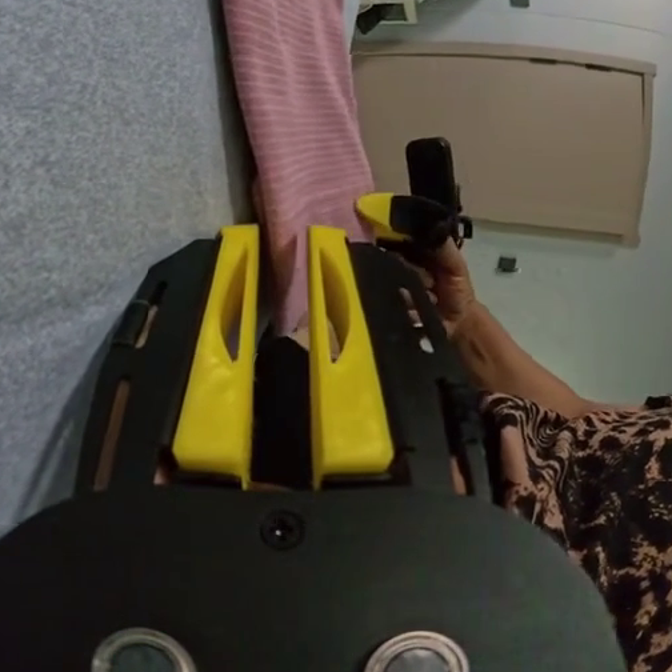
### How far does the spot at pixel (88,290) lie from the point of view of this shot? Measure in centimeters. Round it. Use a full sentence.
The spot at pixel (88,290) is at a depth of 11 centimeters.

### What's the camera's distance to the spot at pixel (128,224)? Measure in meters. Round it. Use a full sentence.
In camera coordinates, the spot at pixel (128,224) has a depth of 0.12 meters.

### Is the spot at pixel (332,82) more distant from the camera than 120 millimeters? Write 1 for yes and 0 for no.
1

